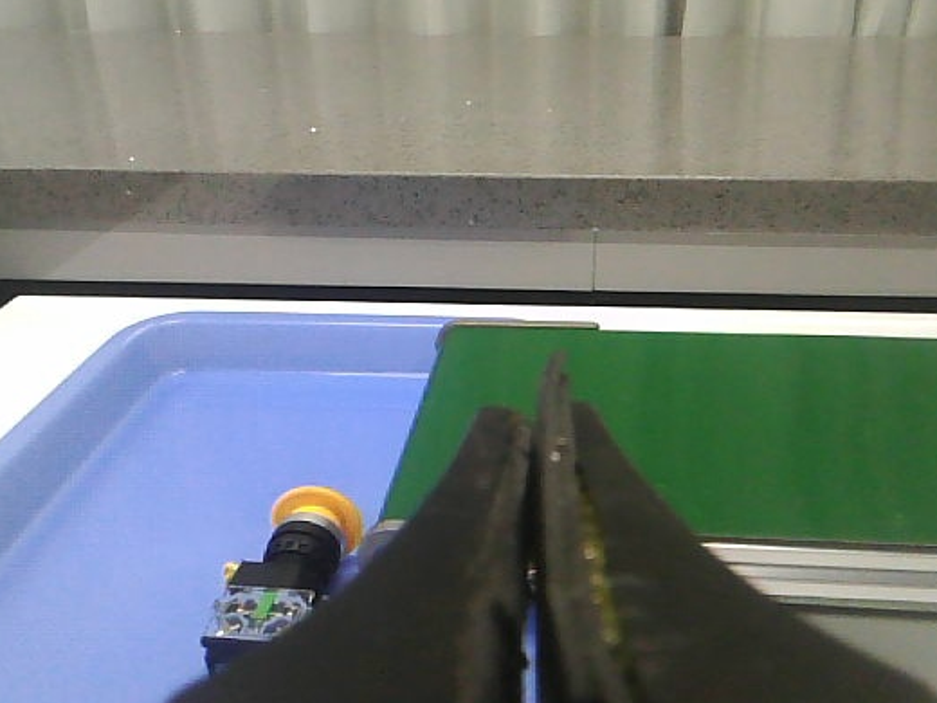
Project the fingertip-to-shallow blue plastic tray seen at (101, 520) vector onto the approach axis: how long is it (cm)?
Estimated 24.2 cm.
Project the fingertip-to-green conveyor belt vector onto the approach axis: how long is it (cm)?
Estimated 19.7 cm.
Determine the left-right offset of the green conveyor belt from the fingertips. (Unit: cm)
Roughly 14.8 cm to the right.
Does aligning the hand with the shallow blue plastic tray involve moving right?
no
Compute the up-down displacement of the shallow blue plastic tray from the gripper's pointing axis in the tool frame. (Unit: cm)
I'd say 17.7 cm down.
